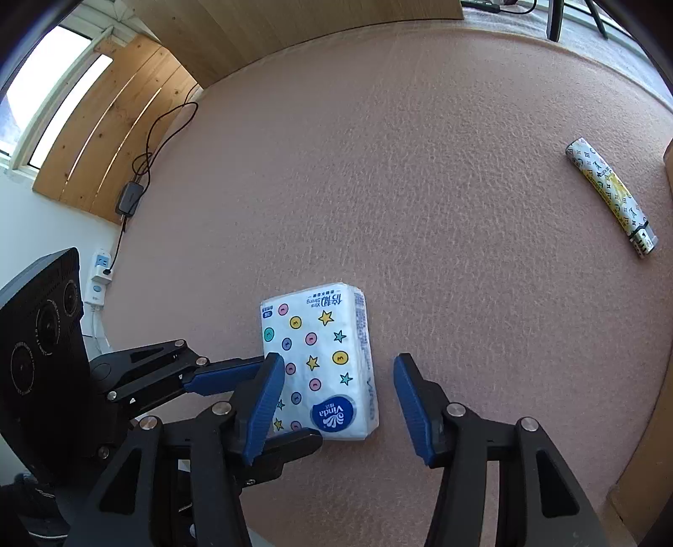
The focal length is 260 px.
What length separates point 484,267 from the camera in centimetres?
11.7

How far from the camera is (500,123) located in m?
0.121

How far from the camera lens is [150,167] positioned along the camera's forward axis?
387 mm

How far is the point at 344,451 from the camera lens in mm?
129

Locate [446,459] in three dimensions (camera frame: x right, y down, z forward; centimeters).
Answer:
(3.3, 5.0, 6.2)

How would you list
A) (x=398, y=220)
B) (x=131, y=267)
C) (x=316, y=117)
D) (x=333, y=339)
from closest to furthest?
(x=333, y=339), (x=398, y=220), (x=316, y=117), (x=131, y=267)

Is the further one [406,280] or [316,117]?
[316,117]

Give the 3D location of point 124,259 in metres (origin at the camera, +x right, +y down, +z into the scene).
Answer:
(-0.394, -0.061, 0.357)

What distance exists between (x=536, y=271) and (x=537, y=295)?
0.48 inches

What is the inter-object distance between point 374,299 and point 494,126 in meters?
0.143

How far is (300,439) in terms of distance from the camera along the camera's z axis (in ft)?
0.326

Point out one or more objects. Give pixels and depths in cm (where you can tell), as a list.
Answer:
- white tissue pack (320, 362): 11.8 cm
- patterned lighter (610, 194)

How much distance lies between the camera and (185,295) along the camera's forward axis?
22.5 centimetres

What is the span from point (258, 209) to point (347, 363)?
0.149 metres

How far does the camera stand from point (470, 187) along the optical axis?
12.7cm

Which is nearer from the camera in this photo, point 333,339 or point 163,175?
point 333,339

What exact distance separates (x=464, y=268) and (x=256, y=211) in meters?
0.162

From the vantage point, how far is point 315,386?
0.382 feet
